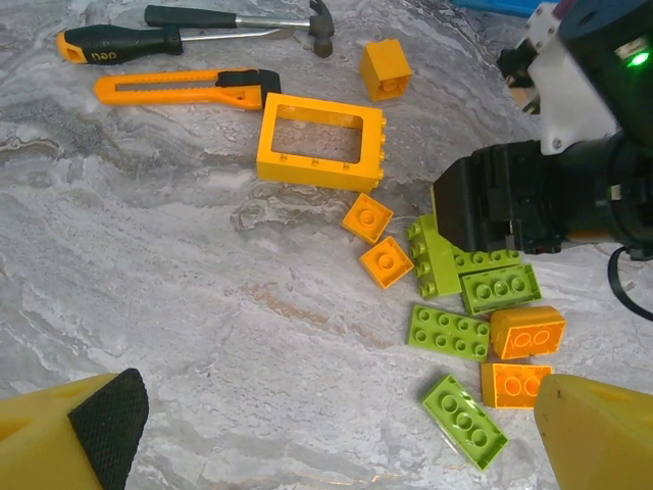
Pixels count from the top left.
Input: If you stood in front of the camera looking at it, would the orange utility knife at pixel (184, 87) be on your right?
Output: yes
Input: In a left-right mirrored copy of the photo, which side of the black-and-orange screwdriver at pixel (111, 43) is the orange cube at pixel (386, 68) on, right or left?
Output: left
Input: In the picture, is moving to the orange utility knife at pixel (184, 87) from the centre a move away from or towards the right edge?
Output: away from
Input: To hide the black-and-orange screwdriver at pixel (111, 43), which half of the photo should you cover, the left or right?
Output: left
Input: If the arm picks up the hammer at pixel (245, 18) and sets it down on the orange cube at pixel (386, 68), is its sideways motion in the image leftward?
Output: no
